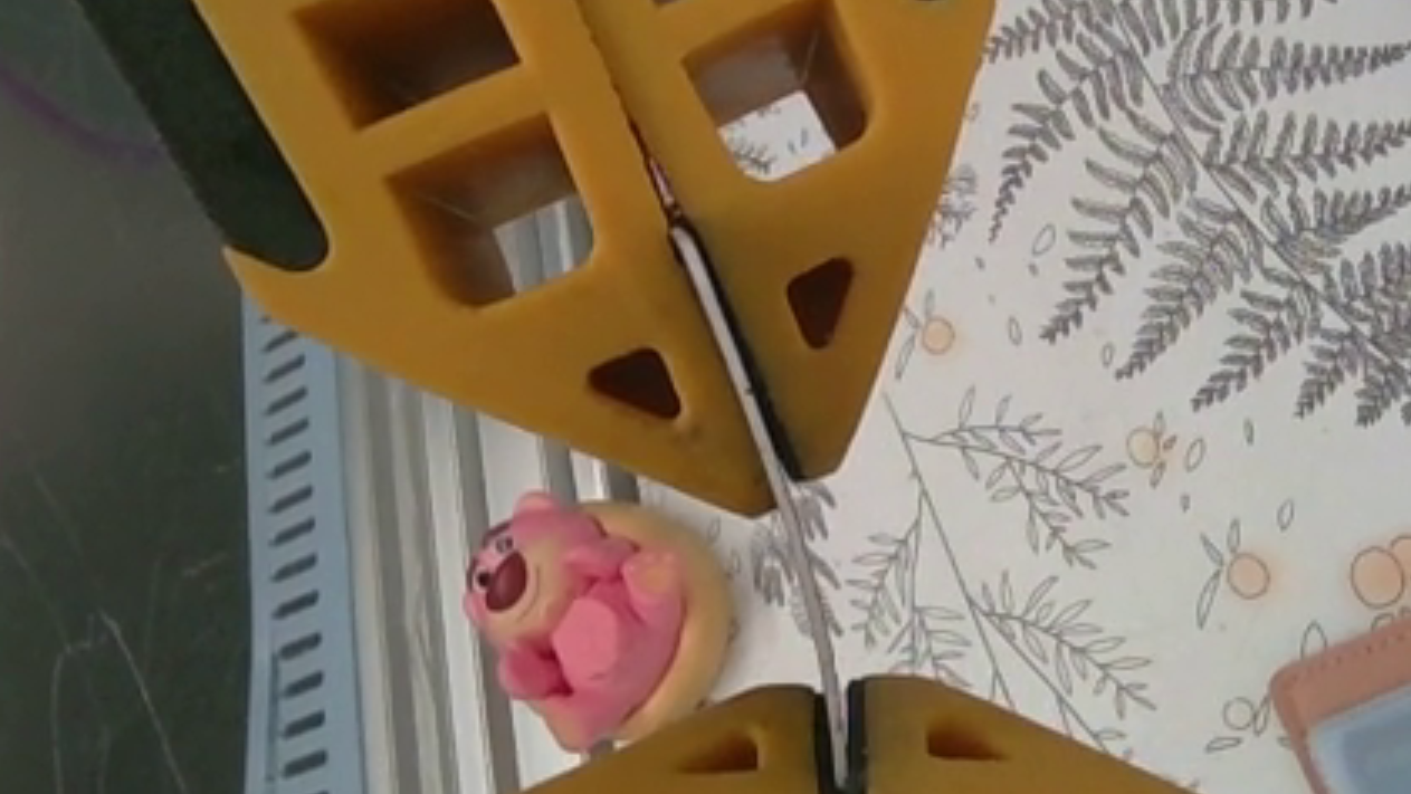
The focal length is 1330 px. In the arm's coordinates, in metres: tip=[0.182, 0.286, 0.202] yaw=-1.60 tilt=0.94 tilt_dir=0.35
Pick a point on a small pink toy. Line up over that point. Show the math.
Small pink toy: pixel (584, 608)
Where the gripper would land: (1295, 784)
Error right in the picture ~ -0.145 m
Error up in the picture ~ 0.039 m
Picture right, in the arm's axes = (cos(yaw), sin(yaw)) = (cos(-1.60), sin(-1.60)) = (-0.029, -1.000)
Picture up, in the arm's axes = (-sin(yaw), cos(yaw)) = (1.000, -0.029)
Move = error right * picture right + error up * picture up = -0.145 * (-0.029, -1.000) + 0.039 * (1.000, -0.029) = (0.043, 0.144) m
New position = tip + move = (0.182, 0.286) + (0.043, 0.144) = (0.225, 0.430) m
Distance to move = sqrt(0.043**2 + 0.144**2) = 0.150 m
Already lined up (within 0.02 m)? 0.150 >= 0.02, so no
